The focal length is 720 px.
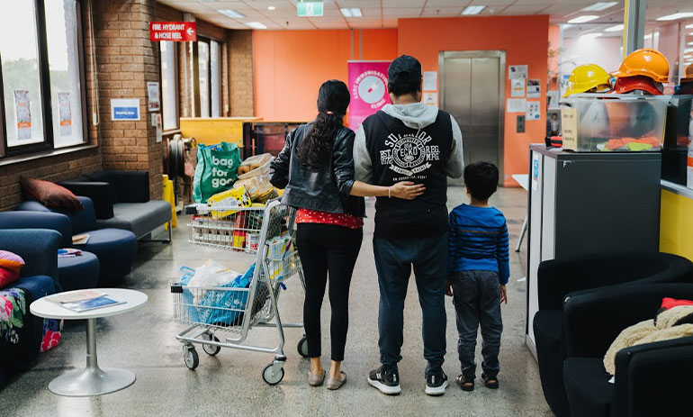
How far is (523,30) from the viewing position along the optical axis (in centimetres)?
1225

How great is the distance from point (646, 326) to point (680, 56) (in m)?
13.4

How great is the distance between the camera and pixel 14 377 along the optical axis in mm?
3826

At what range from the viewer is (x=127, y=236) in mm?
5871

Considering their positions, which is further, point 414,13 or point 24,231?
point 414,13

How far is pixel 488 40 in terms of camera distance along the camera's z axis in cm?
1233

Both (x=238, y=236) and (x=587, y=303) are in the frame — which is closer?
(x=587, y=303)

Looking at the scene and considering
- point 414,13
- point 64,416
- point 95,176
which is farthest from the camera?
point 414,13

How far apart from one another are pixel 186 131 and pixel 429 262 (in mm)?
7529

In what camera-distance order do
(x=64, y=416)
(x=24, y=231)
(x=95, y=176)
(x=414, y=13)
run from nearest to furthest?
(x=64, y=416) < (x=24, y=231) < (x=95, y=176) < (x=414, y=13)

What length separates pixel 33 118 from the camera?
263 inches

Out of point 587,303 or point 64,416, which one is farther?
point 64,416

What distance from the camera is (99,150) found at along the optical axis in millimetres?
8000

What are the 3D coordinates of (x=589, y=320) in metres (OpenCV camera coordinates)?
(0.94, 0.43, 2.79)

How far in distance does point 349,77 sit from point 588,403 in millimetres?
8017

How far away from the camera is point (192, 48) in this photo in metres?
11.9

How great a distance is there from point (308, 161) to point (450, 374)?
1.38 metres

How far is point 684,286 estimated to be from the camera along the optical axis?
2.85 meters

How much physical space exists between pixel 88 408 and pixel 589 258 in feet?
8.14

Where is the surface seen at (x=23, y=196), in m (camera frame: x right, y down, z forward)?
(-2.74, -0.10, 6.14)

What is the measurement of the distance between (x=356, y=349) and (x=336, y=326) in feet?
2.40

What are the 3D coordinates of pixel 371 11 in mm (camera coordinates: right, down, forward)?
(395, -3146, 11531)

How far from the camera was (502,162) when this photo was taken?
12633 millimetres
